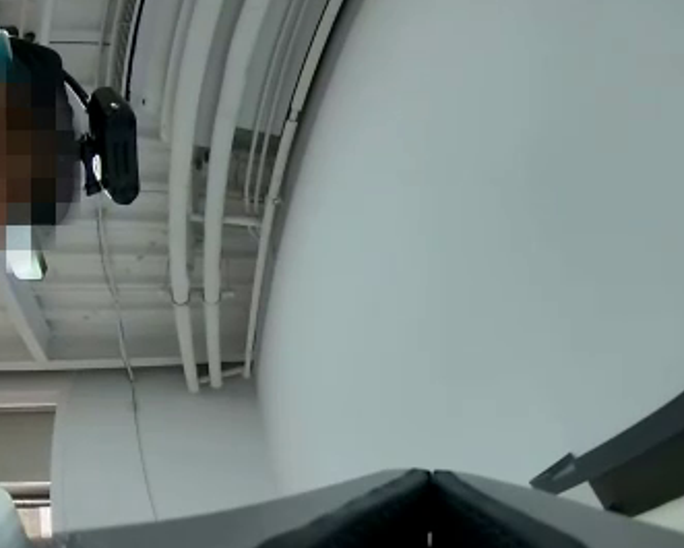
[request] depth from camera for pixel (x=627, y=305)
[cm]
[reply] about 22.0 centimetres
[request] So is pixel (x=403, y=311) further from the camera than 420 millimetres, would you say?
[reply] yes
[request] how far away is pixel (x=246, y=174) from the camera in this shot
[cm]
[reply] about 156.6 centimetres
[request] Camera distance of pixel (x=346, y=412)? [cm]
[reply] about 82.2 centimetres
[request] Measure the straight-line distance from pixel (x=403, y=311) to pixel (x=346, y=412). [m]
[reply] about 0.405 metres
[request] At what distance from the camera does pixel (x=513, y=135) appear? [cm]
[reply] about 37.1 centimetres
